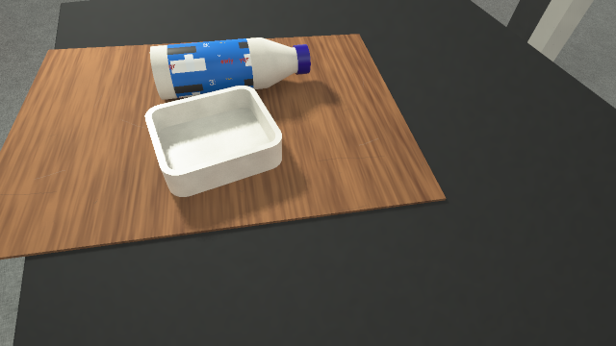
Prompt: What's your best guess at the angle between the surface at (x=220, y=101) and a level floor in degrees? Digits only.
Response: 90

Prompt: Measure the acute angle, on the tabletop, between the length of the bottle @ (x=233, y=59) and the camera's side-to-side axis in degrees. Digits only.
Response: 14

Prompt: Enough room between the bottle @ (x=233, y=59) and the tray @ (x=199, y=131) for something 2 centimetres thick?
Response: No

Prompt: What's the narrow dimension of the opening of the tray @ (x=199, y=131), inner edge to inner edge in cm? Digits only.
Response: 8

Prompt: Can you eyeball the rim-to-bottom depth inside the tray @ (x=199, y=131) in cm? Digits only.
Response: 2

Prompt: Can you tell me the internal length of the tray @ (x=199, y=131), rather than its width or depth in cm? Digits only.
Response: 9

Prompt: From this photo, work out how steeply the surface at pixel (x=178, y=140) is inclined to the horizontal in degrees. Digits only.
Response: 0

